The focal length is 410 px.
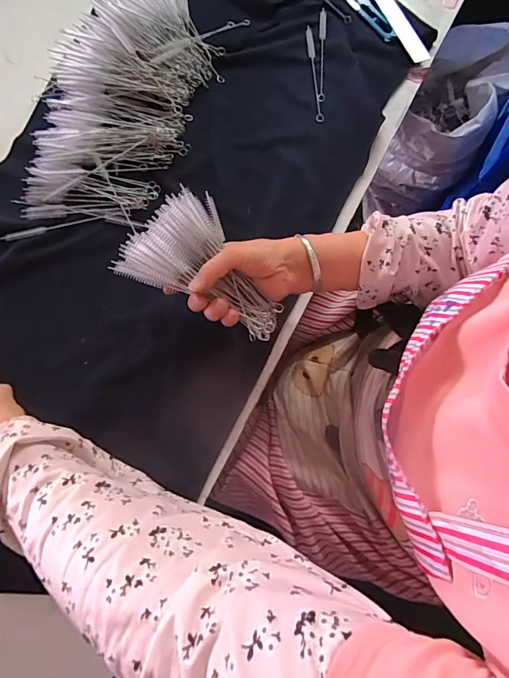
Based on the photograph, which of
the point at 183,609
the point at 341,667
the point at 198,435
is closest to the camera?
the point at 341,667

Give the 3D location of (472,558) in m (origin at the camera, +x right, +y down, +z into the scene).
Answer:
(0.111, 0.104, 0.234)

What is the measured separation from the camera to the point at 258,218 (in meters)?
0.512

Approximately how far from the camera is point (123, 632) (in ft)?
0.894

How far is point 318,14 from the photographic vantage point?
52.8 cm

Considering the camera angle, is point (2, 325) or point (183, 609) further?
point (2, 325)

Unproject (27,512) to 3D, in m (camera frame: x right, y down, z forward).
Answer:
(-0.167, 0.117, 0.344)

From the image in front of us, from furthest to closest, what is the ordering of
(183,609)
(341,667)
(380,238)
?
(380,238) > (183,609) > (341,667)

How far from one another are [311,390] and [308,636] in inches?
12.39

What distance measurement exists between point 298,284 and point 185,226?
0.130 metres

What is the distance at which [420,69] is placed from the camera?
50.7cm

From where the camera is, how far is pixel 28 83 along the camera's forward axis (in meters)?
0.532

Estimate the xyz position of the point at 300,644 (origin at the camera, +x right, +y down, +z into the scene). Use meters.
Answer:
(0.022, 0.133, 0.225)

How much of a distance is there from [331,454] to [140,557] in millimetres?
274

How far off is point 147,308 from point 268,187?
0.220 m

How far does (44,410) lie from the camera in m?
0.477

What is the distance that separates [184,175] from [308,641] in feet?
1.551

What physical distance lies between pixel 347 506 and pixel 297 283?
0.261m

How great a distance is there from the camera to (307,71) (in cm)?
52.3

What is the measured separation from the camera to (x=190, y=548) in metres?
0.310

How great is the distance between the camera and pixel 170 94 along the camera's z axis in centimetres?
50.9

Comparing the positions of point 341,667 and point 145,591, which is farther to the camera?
point 145,591
